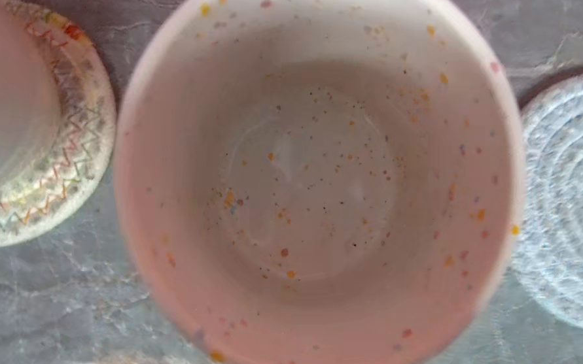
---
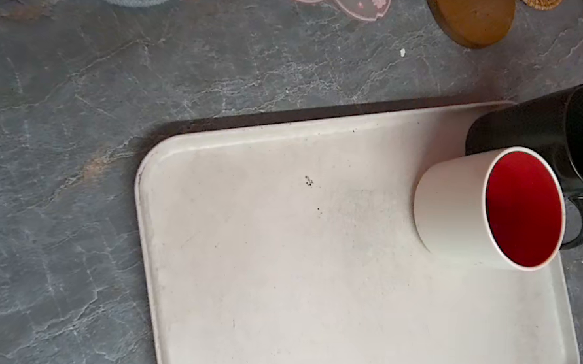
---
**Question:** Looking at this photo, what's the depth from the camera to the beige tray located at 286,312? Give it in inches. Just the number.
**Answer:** 12.9

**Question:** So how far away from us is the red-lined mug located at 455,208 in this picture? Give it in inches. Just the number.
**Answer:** 13.0

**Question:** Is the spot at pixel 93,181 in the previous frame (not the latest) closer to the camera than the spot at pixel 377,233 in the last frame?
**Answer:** yes

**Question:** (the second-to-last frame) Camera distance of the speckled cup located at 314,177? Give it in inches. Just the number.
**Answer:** 7.4

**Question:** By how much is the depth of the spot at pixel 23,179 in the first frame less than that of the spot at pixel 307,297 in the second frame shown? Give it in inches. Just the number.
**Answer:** 5.5

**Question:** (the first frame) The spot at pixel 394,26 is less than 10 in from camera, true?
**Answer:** yes

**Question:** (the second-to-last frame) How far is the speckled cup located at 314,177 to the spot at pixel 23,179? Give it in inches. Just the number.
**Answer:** 5.0

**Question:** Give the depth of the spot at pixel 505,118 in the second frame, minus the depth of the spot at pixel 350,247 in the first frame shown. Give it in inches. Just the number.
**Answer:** 7.6

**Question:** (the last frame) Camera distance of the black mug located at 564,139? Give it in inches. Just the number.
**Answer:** 12.8

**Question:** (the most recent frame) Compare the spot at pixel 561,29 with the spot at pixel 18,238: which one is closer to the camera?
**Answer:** spot at pixel 18,238

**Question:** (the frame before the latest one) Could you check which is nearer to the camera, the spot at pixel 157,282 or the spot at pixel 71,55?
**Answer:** spot at pixel 157,282

